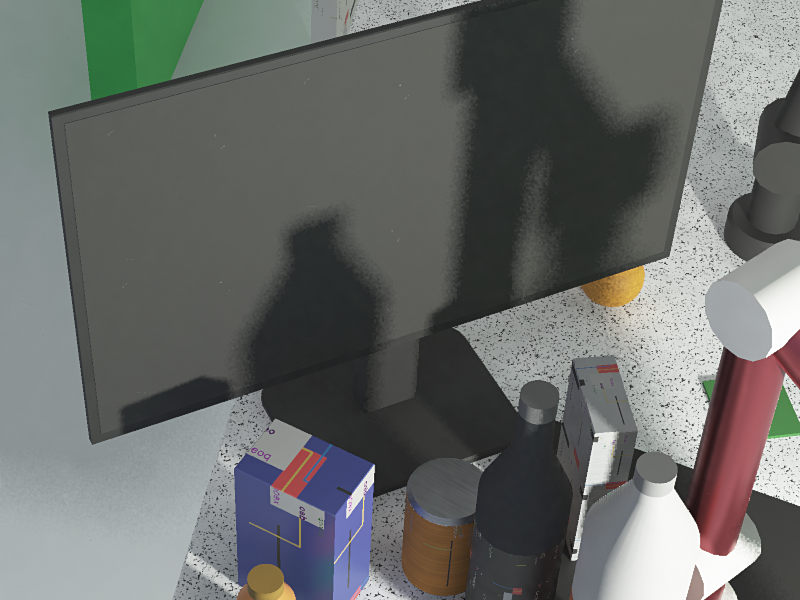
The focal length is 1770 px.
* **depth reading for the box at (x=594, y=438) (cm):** 148
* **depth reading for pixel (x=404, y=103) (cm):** 143
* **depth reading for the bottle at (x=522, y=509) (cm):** 138
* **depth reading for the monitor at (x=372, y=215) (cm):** 150
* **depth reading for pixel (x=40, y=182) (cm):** 319
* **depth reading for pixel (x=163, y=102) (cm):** 131
